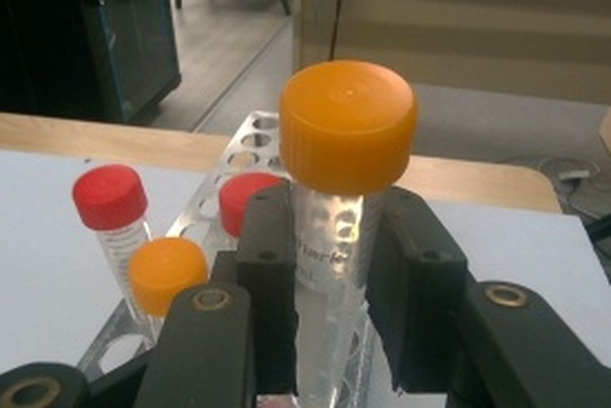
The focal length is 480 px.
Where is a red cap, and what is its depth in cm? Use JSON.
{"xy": [109, 194], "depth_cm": 14.4}
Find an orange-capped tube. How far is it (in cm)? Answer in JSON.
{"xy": [346, 98], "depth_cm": 6.5}
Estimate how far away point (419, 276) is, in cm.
7.6
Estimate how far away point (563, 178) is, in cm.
170.7
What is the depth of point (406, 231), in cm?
8.2
